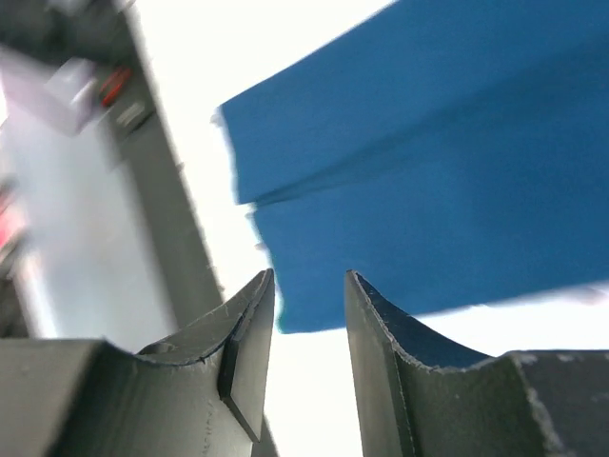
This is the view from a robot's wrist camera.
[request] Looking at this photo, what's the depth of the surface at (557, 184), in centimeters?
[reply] 20.5 centimeters.
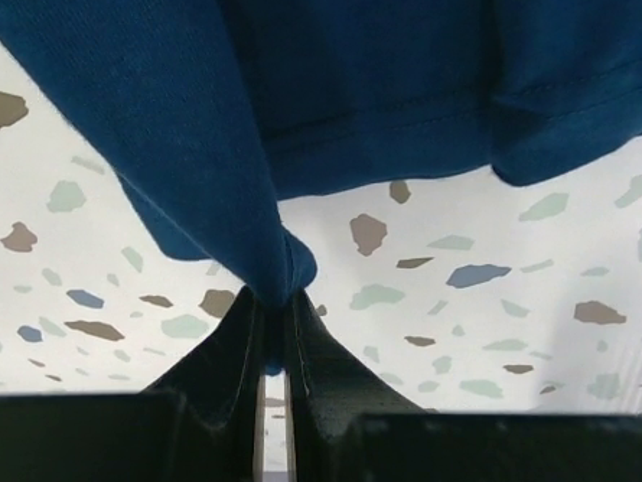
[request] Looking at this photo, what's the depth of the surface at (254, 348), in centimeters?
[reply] 9.8 centimeters.
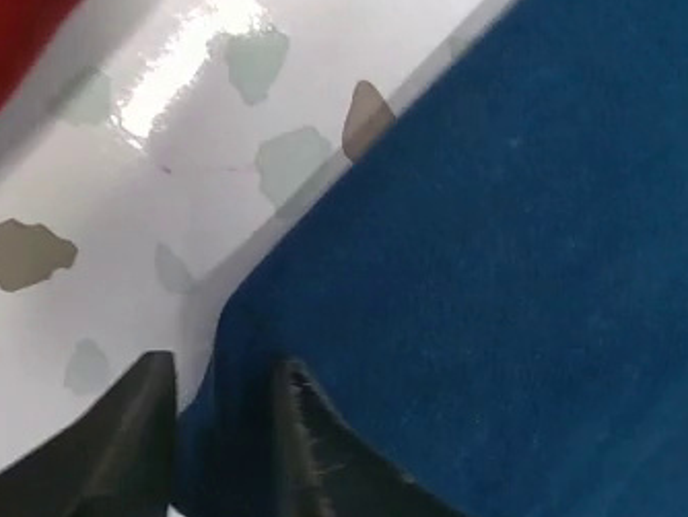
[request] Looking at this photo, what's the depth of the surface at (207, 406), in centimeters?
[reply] 14.6 centimeters.
